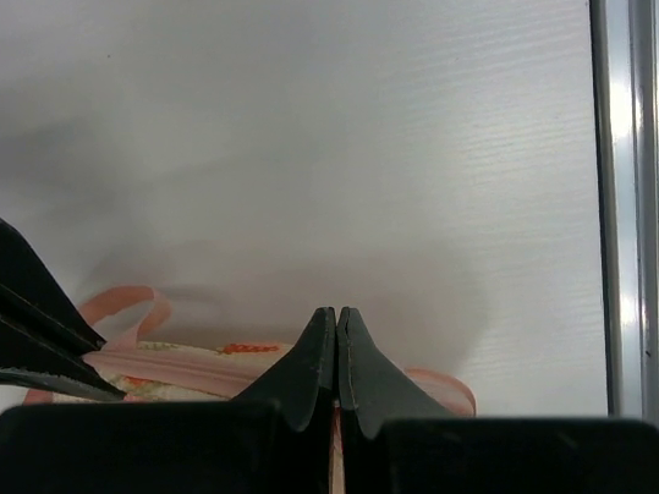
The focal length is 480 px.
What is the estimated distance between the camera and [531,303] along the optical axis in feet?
0.786

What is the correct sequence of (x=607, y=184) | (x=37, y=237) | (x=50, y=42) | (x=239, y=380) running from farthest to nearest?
(x=37, y=237), (x=50, y=42), (x=607, y=184), (x=239, y=380)

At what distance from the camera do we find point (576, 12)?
0.657ft

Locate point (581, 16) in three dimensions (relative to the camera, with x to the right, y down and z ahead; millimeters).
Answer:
(106, -97, 200)

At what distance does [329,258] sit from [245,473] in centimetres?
21.9

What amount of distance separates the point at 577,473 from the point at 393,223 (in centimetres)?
21.1

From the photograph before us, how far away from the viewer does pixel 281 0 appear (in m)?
0.218

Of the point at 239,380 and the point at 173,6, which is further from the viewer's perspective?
the point at 173,6

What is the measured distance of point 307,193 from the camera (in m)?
0.242

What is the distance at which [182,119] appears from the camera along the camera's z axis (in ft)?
0.792

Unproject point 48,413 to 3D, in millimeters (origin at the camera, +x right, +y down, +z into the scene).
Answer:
(-20, 12, 34)

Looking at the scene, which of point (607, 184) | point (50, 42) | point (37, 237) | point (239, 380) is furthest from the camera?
point (37, 237)

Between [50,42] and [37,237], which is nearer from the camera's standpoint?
[50,42]

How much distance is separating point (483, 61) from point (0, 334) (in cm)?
21.6

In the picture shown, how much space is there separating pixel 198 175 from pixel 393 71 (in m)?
0.110

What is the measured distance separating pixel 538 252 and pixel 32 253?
218 mm

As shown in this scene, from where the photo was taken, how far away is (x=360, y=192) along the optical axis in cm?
23.8

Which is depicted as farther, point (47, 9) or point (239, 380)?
point (47, 9)

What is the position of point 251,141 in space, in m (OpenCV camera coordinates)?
(-0.039, -0.052, 0.239)

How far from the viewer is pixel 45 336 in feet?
0.569

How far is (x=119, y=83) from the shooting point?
241 millimetres

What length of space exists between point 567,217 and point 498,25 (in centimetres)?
9.3

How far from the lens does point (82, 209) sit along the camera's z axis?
265 millimetres
